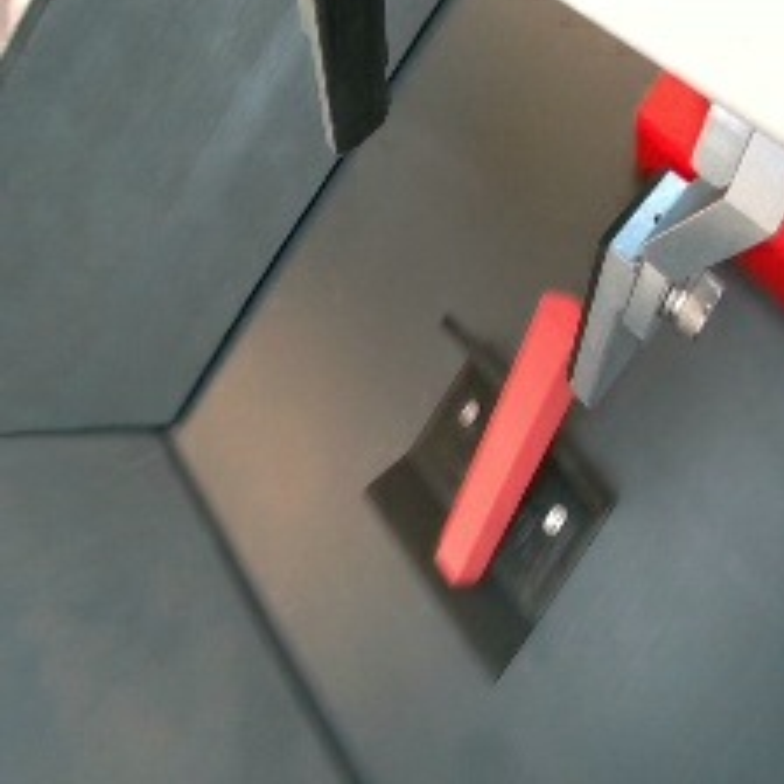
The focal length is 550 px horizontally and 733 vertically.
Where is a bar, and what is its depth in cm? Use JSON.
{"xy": [512, 449], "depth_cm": 28.2}
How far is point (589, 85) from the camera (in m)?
0.39
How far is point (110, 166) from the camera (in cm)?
40.6
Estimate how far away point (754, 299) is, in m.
0.33
